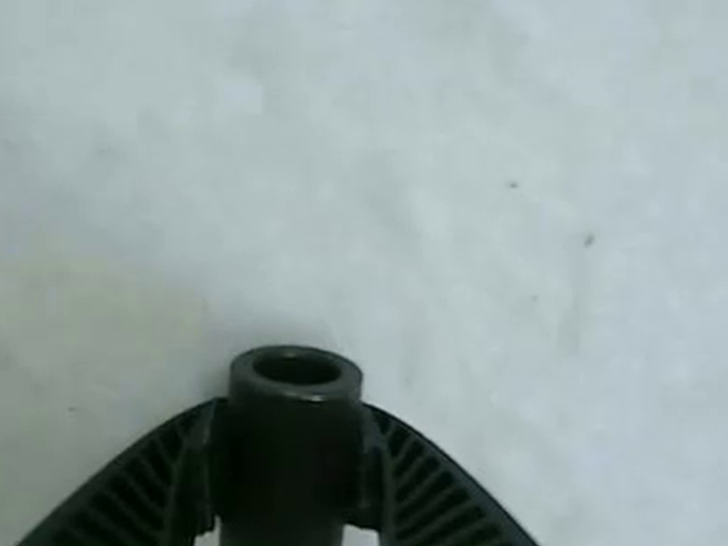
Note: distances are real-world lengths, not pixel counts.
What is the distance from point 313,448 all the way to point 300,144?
4.4cm

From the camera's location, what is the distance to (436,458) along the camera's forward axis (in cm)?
11.2

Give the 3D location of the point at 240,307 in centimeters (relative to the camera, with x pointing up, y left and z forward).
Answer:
(-0.5, 1.9, 12.4)

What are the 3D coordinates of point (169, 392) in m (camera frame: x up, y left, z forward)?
(-0.019, 0.030, 0.126)

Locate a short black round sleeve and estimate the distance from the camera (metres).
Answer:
(287,492), 0.115 metres

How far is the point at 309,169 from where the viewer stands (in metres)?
0.12

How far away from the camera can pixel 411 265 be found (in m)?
0.12

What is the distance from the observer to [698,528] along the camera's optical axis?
0.14 metres

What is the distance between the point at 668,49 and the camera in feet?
0.40

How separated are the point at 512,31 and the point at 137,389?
3.02 inches

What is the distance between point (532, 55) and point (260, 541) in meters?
0.08

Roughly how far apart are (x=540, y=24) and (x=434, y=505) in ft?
0.22

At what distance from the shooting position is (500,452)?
13.1 centimetres

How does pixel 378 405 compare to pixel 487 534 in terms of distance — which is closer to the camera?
pixel 487 534

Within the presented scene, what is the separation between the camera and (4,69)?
116 mm

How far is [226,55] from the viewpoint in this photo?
118mm

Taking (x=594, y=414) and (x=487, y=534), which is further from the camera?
(x=594, y=414)
